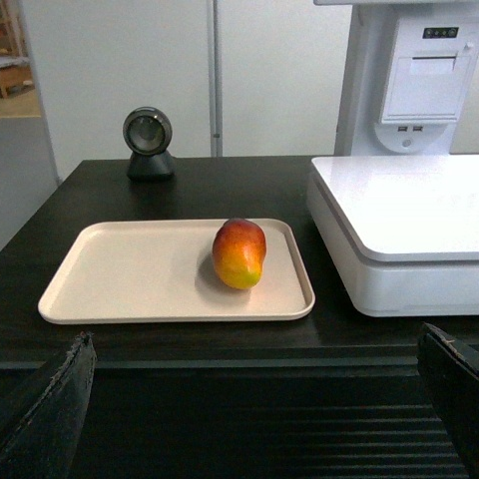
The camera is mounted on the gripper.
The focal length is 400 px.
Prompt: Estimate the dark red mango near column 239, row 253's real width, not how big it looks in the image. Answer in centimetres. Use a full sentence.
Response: A gripper closing on the dark red mango near column 239, row 253 needs an opening of about 6.0 cm.

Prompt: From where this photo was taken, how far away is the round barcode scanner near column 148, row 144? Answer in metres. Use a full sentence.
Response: The distance from the camera to the round barcode scanner near column 148, row 144 is 0.758 m.

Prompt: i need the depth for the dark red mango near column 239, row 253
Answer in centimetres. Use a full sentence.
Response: From the lens, the dark red mango near column 239, row 253 is about 44.1 cm away.

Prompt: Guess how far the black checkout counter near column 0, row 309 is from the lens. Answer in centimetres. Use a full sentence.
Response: The depth of the black checkout counter near column 0, row 309 is 44.8 cm.

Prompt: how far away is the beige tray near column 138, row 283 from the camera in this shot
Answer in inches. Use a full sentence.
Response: Along the camera's viewing axis, the beige tray near column 138, row 283 is 19.0 in out.

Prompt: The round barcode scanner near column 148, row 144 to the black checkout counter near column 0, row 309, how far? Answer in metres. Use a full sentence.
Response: As the crow flies, the round barcode scanner near column 148, row 144 to the black checkout counter near column 0, row 309 is 0.424 m.

